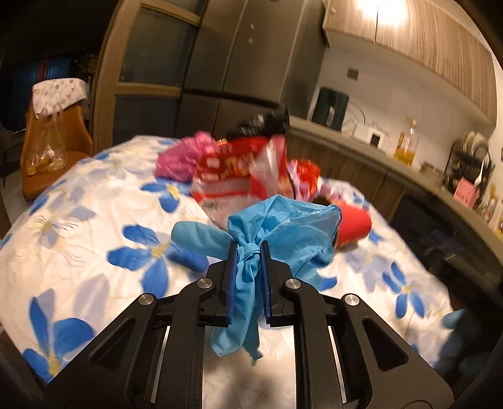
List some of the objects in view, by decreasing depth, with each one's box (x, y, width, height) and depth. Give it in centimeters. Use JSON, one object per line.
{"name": "black air fryer", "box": [312, 87, 37, 45], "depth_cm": 108.6}
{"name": "white toaster", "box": [353, 122, 36, 28], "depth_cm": 96.8}
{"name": "gray refrigerator", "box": [176, 0, 149, 139], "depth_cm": 82.7}
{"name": "red plastic bag", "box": [287, 159, 33, 43], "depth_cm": 38.0}
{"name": "pink plastic bag", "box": [154, 131, 63, 51], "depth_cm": 28.3}
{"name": "black plastic bag", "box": [226, 107, 64, 34], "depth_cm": 26.6}
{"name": "red plastic bag", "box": [191, 136, 102, 93], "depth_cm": 23.4}
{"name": "red cup", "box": [333, 201, 39, 47], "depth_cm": 22.9}

